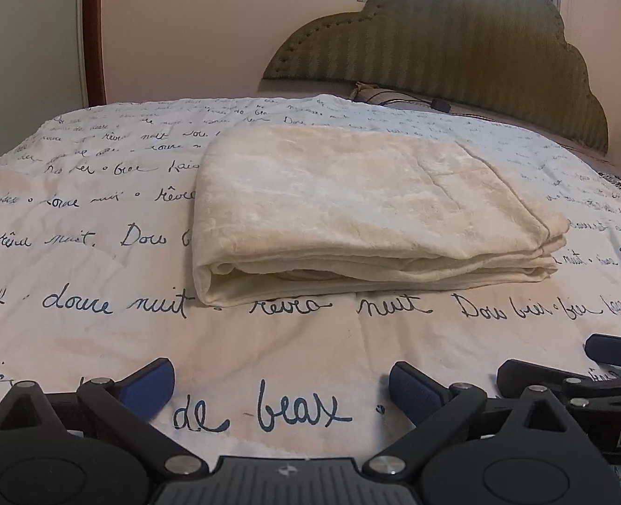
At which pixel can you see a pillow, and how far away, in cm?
[384, 93], 121.3 cm

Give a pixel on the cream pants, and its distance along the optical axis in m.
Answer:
[361,212], 0.196 m

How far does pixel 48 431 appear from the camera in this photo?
2.11 inches

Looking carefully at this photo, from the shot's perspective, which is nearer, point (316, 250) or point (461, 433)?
point (461, 433)

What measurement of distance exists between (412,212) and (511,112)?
1.693 metres

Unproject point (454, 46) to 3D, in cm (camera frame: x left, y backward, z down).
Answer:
(-65.6, -126.2, -92.9)

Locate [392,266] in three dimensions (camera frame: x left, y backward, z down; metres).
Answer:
(-0.045, -0.187, 0.007)

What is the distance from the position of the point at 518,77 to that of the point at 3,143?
2.108 metres

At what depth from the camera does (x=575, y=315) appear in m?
0.200

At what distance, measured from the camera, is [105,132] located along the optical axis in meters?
0.430

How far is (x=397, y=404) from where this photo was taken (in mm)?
130

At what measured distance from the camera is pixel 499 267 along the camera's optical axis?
0.218 meters

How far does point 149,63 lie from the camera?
1.226m

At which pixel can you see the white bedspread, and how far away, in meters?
(58,249), 0.200 meters

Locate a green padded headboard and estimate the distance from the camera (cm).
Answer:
[454, 49], 126.8 cm

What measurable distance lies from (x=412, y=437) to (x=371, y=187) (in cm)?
22.2

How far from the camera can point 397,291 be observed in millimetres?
200

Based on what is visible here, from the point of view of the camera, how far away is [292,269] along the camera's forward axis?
17.7cm

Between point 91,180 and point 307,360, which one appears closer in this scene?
point 307,360

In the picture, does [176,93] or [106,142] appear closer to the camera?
[106,142]

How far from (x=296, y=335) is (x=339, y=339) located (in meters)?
0.021
